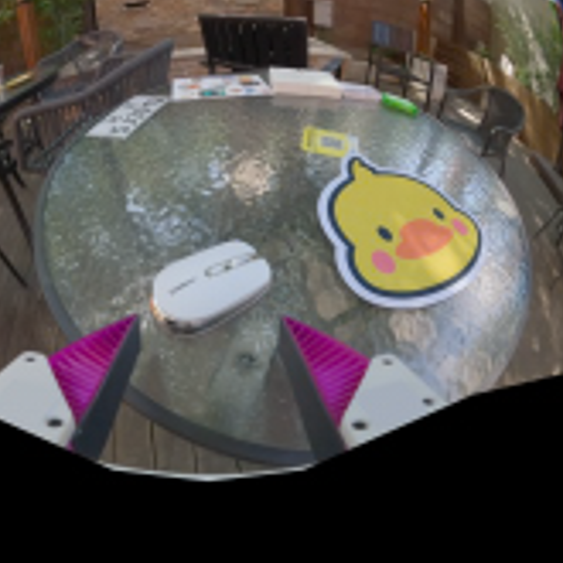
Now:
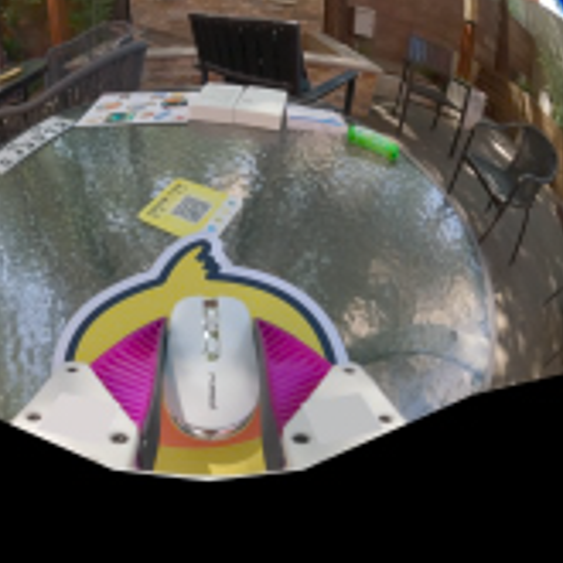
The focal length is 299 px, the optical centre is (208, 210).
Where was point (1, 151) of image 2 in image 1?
[101, 124]
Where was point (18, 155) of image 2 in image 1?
[132, 123]
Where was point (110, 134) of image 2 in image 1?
[217, 104]
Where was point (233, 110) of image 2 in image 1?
[306, 85]
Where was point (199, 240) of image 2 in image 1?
[352, 157]
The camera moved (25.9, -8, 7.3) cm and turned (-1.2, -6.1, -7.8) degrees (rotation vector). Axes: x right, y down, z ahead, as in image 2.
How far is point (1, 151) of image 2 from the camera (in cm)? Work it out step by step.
Same point in image 1: (101, 124)
Lens distortion: too large to triangulate
Depth by eye: about 43.9 cm
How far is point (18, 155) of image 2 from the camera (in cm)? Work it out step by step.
Same point in image 1: (132, 123)
Lens distortion: too large to triangulate
Depth by eye: about 42.1 cm
